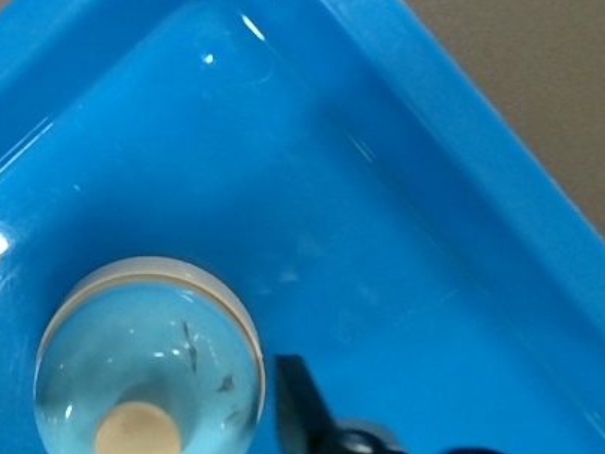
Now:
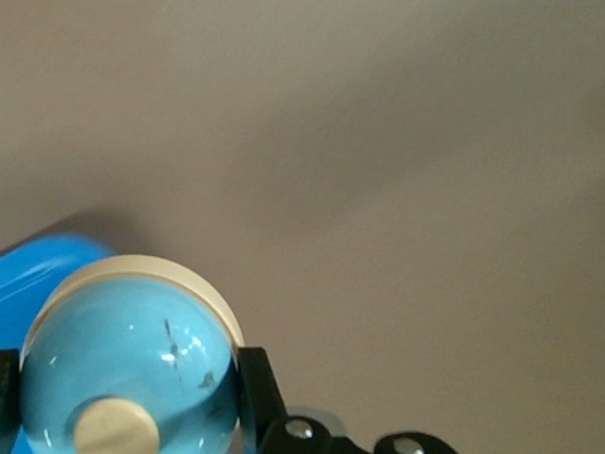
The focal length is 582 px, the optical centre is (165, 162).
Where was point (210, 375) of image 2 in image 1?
moved
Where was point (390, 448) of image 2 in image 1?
on the gripper
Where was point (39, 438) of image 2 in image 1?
moved
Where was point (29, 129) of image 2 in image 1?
out of view
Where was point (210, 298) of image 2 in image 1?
moved
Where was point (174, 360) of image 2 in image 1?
moved
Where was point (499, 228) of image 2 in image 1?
out of view
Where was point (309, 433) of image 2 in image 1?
on the gripper
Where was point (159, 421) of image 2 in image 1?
moved
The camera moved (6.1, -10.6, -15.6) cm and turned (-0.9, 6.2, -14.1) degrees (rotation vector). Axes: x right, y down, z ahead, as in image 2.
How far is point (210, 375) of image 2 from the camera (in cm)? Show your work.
In image 1: it moved, so can't triangulate
Depth ≈ 13.8 cm
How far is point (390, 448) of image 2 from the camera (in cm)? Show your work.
In image 1: it moves with the camera, so can't triangulate
Depth ≈ 10.5 cm
